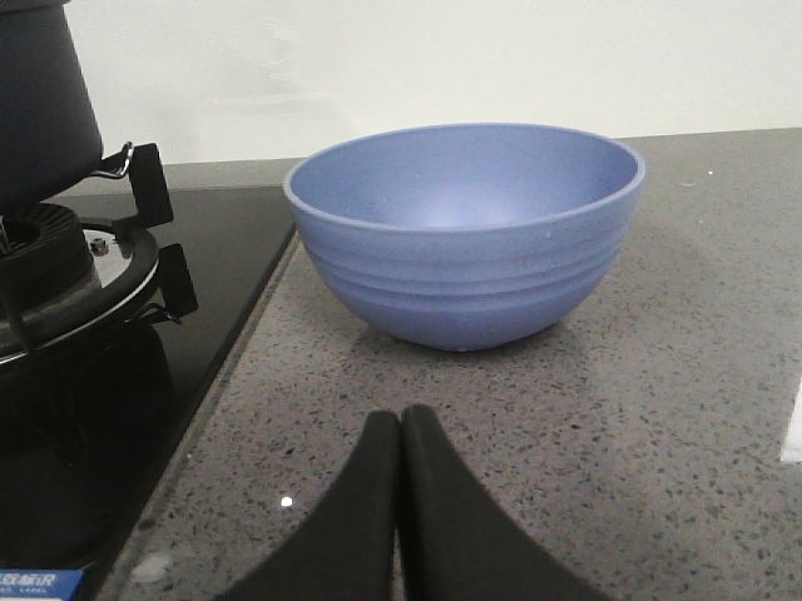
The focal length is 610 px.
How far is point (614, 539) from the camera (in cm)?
17.6
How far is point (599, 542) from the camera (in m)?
0.175
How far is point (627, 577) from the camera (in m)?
0.165
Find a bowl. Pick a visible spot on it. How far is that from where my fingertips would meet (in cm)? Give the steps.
Where the fingertips would meet: pixel (409, 453), depth ~ 11.7 cm
Bowl: pixel (460, 237), depth ~ 19.8 cm
Ahead = object depth - fingertip depth = 19.8 - 11.7 = 8.1 cm
Right of the fingertips ~ 1.7 cm
Down from the fingertips ~ -4.8 cm
Straight-line distance = sqrt(ahead**2 + right**2 + down**2) = sqrt(8.1**2 + 1.7**2 + (-4.8)**2) = 9.6 cm
